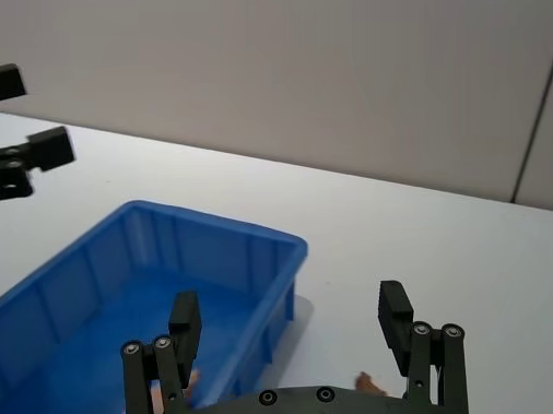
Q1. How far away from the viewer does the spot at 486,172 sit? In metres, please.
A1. About 0.519m from the camera.

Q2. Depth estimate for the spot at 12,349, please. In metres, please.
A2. It's about 0.301m away.

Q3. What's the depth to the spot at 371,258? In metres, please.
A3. I'd say 0.437m.

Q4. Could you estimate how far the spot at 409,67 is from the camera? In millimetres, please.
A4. Roughly 488mm.

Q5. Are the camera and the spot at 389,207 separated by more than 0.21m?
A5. Yes.

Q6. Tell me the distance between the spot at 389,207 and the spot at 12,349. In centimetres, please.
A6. About 39.2cm apart.

